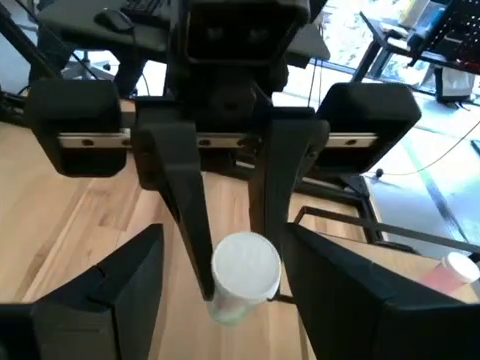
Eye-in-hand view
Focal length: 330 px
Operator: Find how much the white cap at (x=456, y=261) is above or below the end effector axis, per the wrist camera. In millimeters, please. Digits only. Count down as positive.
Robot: 109
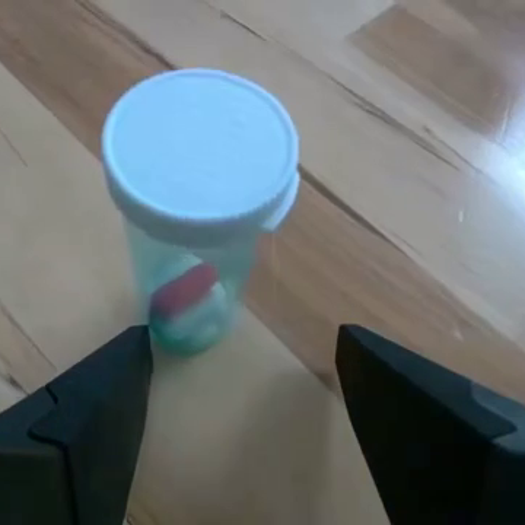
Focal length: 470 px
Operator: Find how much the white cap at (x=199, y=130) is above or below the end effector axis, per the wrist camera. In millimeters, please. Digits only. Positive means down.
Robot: -50
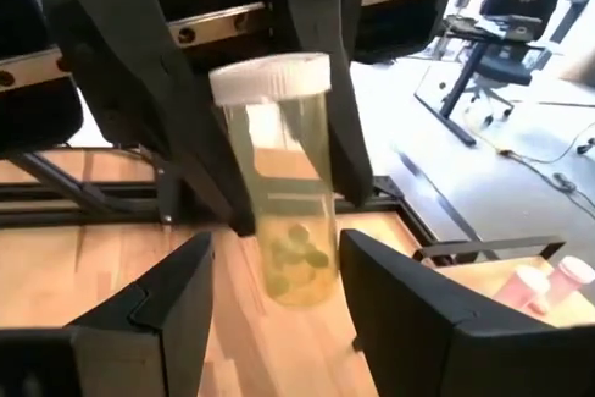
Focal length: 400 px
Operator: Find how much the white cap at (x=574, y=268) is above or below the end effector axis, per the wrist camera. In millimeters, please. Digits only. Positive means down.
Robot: 148
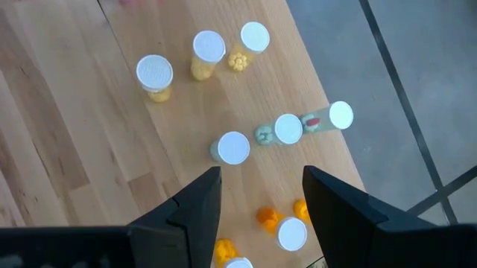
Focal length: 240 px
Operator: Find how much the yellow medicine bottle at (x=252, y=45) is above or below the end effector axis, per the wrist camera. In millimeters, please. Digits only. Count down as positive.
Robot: -55
